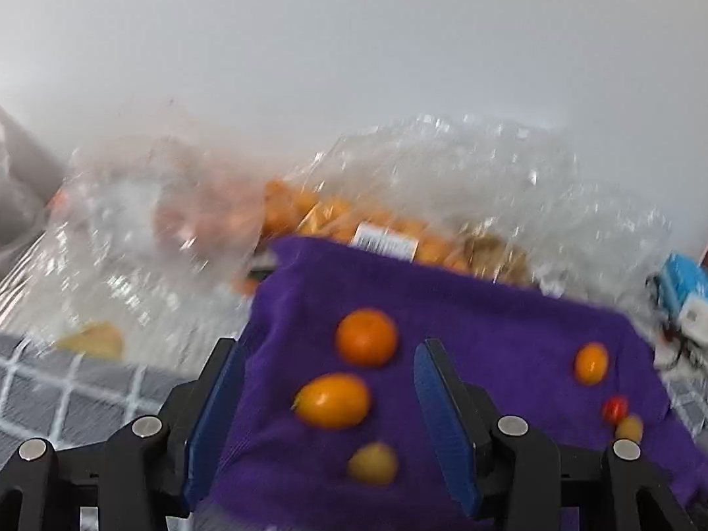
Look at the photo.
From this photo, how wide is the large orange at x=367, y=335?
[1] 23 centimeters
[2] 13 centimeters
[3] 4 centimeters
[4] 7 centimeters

[3] 4 centimeters

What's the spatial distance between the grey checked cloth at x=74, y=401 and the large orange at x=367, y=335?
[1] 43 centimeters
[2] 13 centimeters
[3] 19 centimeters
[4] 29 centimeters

[3] 19 centimeters

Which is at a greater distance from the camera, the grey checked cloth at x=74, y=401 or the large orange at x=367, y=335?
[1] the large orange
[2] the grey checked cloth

[1] the large orange

